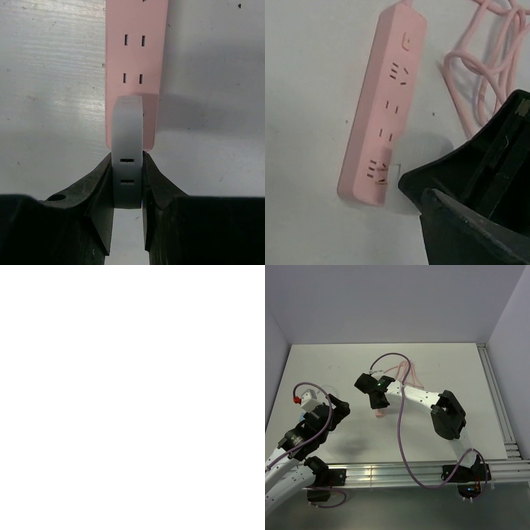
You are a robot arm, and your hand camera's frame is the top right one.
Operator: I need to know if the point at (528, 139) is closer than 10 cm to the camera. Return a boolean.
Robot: False
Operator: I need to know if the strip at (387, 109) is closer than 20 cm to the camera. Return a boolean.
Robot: False
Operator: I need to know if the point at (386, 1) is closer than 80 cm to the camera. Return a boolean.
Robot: True
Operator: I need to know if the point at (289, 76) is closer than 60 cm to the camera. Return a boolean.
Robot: True
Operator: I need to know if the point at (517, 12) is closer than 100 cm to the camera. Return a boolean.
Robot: True
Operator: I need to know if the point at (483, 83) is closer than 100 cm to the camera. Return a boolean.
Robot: True
